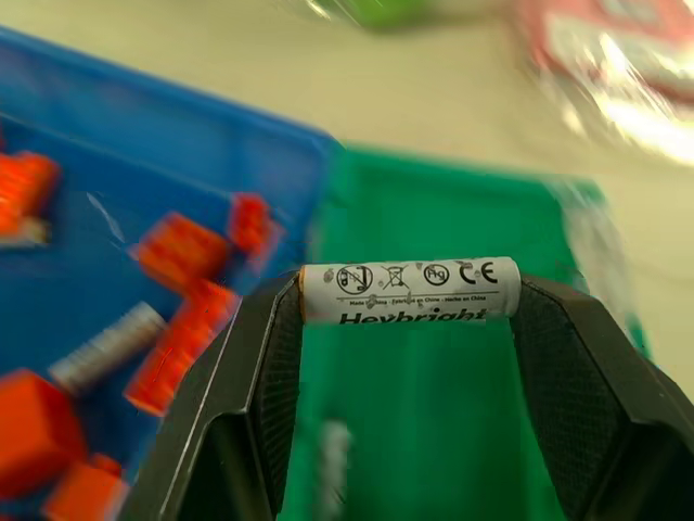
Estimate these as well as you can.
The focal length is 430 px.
- Suppose the image is a map with north at the top. Is the white-labelled battery at x=409, y=291 north of the pale cylinder at x=331, y=457?
- yes
- Suppose a depth sensor read the white-labelled battery at x=409, y=291 as exactly as far away as the pale cylinder at x=331, y=457, and the reading for the pale cylinder at x=331, y=457 was accurate. Was the reading for the white-labelled battery at x=409, y=291 too high or too low?
- too high
